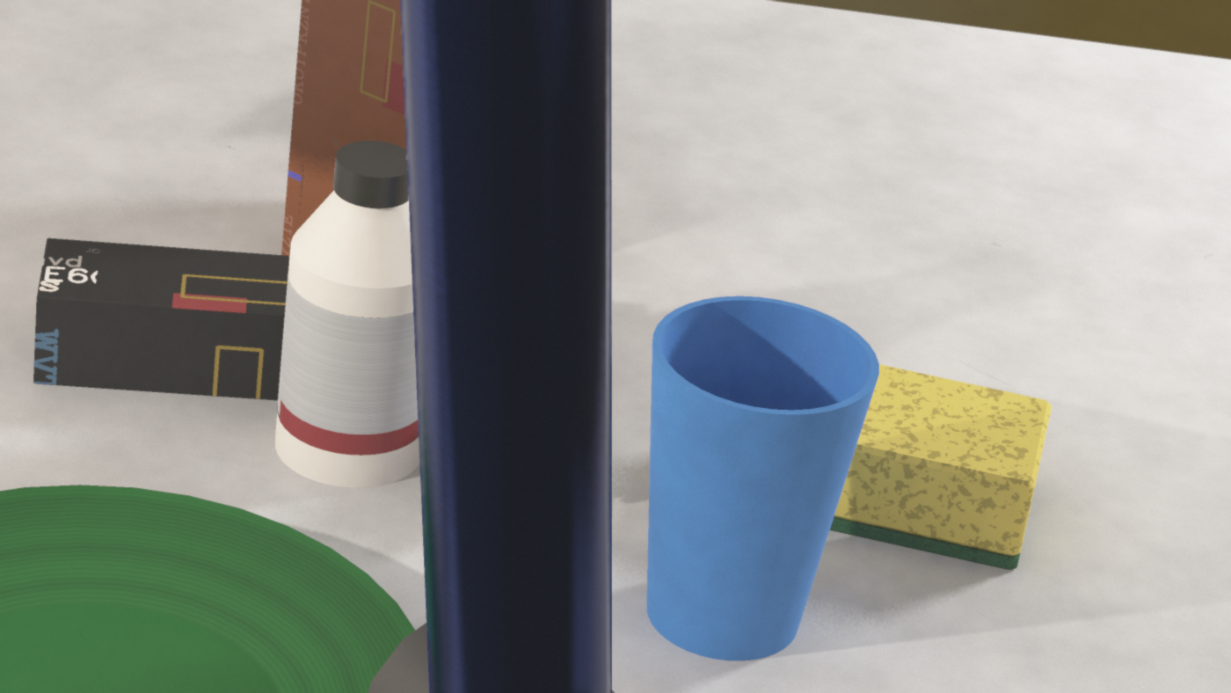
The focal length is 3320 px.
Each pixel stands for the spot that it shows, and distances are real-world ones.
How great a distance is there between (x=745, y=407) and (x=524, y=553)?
0.308 m

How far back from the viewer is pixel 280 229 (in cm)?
145.6

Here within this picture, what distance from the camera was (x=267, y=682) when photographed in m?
1.165

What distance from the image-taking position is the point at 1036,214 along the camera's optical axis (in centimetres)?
155.6

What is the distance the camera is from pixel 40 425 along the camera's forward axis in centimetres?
129.7

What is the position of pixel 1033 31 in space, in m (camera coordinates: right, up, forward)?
(0.495, 0.373, 3.930)

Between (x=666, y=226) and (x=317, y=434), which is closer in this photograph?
(x=317, y=434)

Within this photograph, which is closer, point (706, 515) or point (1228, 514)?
point (706, 515)

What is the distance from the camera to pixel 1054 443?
1378 mm

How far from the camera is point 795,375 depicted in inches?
48.21

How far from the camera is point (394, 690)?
0.919 metres

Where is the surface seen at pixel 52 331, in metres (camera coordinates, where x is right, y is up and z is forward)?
(-0.222, 0.006, 1.310)

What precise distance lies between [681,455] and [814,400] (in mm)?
72

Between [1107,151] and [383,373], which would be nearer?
[383,373]

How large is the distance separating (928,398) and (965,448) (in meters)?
0.037

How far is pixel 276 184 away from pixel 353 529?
0.276 meters

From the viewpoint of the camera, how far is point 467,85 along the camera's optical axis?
773mm
